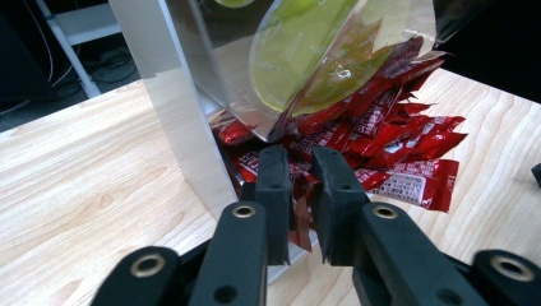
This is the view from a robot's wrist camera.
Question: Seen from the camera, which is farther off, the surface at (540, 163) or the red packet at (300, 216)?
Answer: surface at (540, 163)

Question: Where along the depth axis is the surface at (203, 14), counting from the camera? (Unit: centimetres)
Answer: 9

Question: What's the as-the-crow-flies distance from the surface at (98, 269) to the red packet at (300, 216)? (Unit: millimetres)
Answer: 184

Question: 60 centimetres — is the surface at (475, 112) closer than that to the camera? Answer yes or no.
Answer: yes

